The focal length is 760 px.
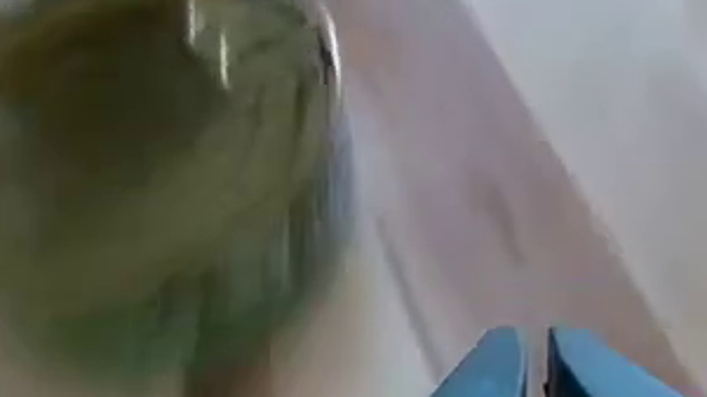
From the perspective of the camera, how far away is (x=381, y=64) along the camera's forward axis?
7.70 inches

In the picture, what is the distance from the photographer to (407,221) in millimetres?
161

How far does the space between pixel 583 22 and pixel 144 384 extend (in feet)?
0.447

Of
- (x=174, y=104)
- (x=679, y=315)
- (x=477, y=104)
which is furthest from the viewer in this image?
(x=477, y=104)

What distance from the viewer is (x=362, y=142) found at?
179 mm

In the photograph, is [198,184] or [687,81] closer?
[198,184]

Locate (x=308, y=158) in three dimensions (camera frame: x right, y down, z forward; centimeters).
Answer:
(-0.7, -0.7, 14.0)

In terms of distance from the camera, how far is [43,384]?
0.494 feet

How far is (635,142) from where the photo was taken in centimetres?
16.6

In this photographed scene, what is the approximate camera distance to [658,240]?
148mm

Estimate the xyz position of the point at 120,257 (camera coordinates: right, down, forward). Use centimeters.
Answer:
(-3.8, 1.0, 13.4)

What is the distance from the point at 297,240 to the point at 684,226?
0.256 feet

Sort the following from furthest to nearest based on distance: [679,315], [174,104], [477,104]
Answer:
[477,104], [174,104], [679,315]

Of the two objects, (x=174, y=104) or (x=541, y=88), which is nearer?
(x=174, y=104)

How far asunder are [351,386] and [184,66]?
72 millimetres

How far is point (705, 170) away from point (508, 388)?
101mm

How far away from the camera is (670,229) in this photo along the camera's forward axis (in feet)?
0.489

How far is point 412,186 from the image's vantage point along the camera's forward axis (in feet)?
0.549

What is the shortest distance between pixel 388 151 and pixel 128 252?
0.212ft

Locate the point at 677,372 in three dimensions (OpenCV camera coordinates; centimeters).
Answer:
(5.8, 3.1, 12.9)

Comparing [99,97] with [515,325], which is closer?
[515,325]

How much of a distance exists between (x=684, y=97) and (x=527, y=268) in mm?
62

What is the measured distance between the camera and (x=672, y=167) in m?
0.159
